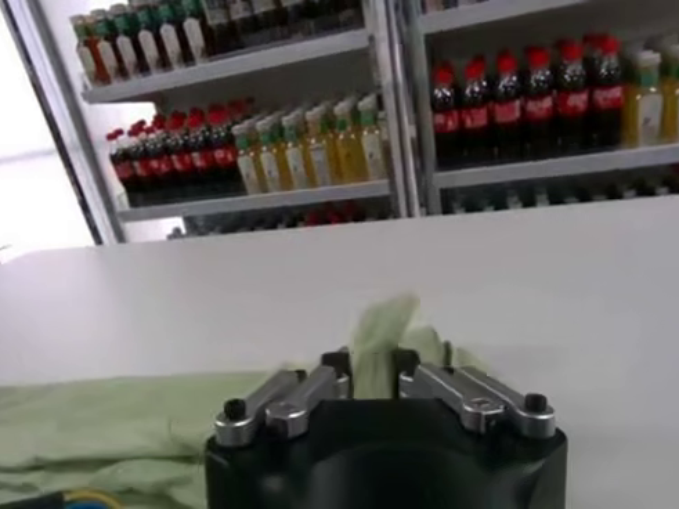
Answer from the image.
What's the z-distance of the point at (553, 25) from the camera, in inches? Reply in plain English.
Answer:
The camera is 48.7 inches from the point at (553, 25).
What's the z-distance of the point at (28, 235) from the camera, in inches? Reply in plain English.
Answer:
The camera is 102.0 inches from the point at (28, 235).
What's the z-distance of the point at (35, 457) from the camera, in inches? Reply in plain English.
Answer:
The camera is 12.6 inches from the point at (35, 457).
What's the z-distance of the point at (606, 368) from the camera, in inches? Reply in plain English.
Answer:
The camera is 12.2 inches from the point at (606, 368).
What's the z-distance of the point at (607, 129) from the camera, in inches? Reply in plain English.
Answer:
The camera is 40.0 inches from the point at (607, 129).
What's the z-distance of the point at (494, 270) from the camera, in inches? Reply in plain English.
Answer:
The camera is 18.4 inches from the point at (494, 270).
